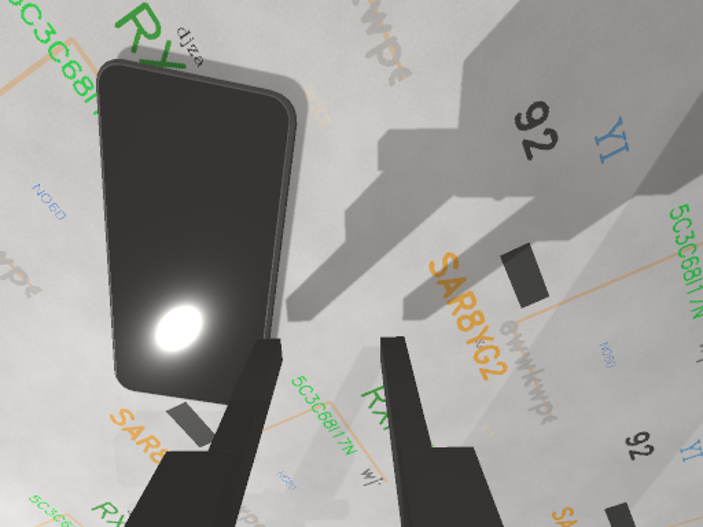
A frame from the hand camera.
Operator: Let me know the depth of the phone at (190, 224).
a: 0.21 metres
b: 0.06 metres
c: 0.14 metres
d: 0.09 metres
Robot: c
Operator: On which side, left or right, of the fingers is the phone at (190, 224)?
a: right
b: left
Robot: b
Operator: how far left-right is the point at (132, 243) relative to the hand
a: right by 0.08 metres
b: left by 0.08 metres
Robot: b
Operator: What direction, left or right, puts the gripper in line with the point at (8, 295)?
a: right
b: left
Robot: b
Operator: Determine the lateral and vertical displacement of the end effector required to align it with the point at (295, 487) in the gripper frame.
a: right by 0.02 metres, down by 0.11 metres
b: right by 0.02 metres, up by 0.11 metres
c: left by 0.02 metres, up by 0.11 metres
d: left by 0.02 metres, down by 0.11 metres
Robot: d
